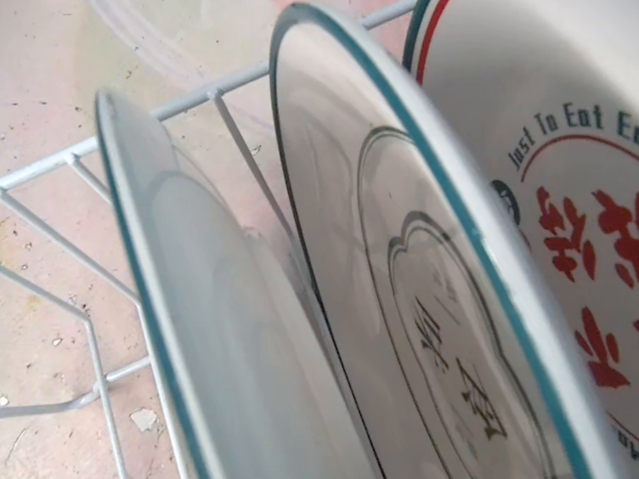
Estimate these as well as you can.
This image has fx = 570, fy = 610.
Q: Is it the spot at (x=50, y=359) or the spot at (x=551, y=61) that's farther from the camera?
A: The spot at (x=50, y=359), it's more distant.
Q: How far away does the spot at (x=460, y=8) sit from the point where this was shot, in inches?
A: Looks like 5.8 inches.
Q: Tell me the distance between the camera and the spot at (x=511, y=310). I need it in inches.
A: It's roughly 2.8 inches from the lens.
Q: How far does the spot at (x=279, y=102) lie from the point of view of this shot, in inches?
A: It's 6.6 inches away.
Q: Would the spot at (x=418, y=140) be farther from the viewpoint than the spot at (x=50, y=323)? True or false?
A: false
